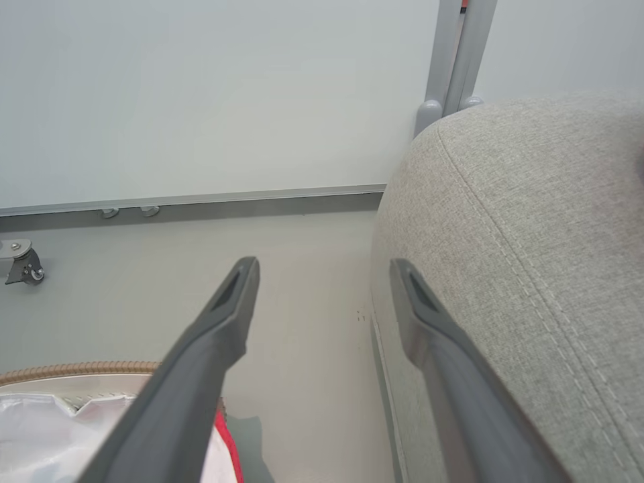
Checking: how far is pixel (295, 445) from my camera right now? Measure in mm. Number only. 396
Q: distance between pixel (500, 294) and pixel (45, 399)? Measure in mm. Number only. 438
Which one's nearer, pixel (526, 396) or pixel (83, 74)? pixel (526, 396)
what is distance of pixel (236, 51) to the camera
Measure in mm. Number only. 469
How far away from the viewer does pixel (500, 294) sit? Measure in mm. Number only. 171
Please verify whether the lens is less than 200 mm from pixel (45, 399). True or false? false
